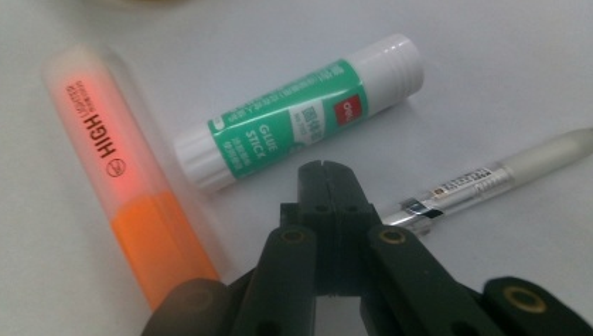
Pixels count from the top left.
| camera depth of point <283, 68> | 14.0 cm |
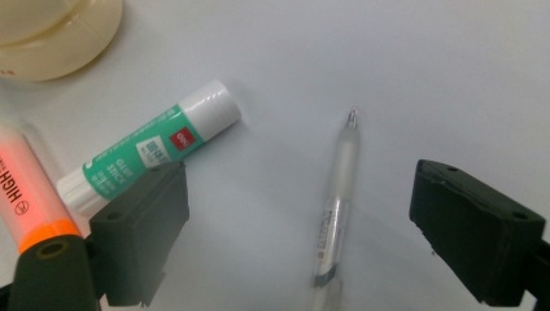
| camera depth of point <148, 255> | 6.9 cm |
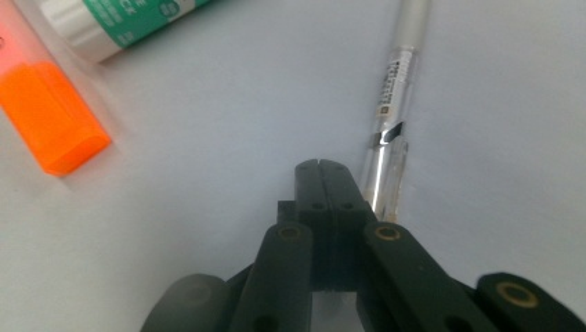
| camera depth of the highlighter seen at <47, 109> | 10.9 cm |
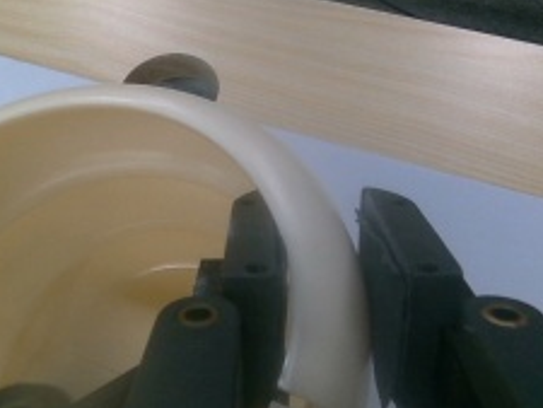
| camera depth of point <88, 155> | 15.3 cm |
